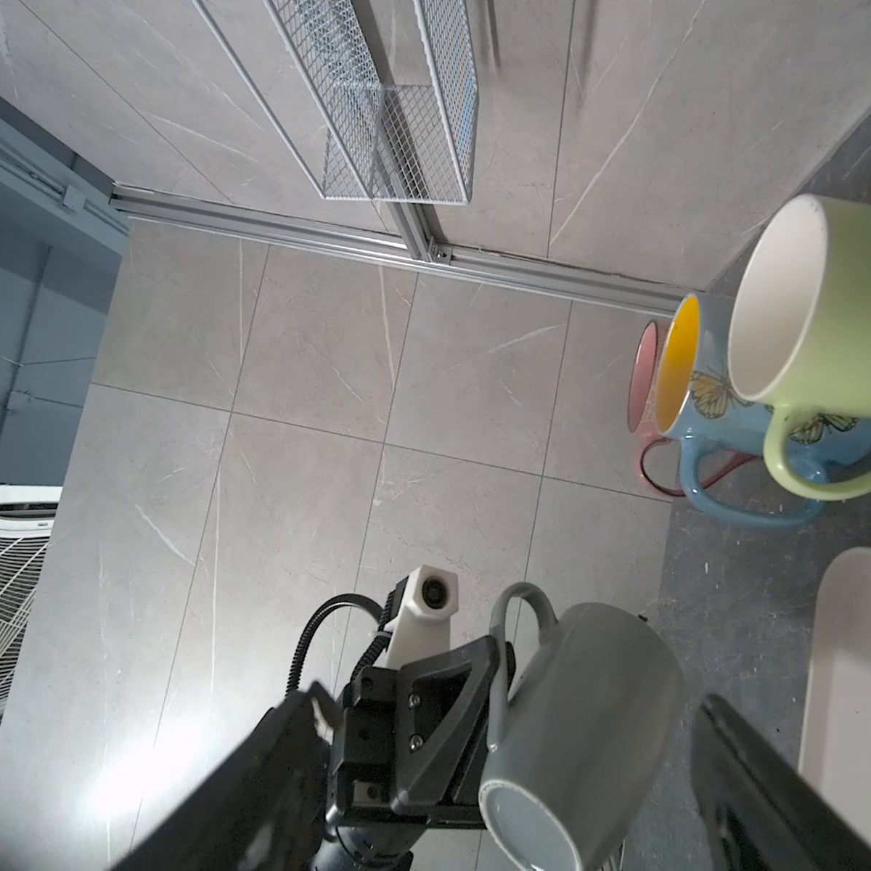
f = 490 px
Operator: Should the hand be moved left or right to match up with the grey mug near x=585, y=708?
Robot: Right, I think.
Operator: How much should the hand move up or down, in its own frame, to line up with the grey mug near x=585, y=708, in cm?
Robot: Move the gripper 11.3cm down.
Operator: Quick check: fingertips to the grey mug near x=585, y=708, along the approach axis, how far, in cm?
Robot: Roughly 8.2cm.
